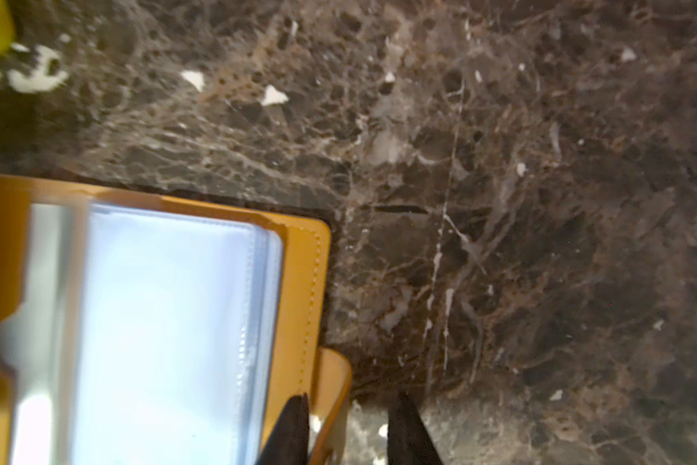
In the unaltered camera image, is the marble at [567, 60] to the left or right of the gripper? Right
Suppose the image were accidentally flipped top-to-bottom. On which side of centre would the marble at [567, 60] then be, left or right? Right
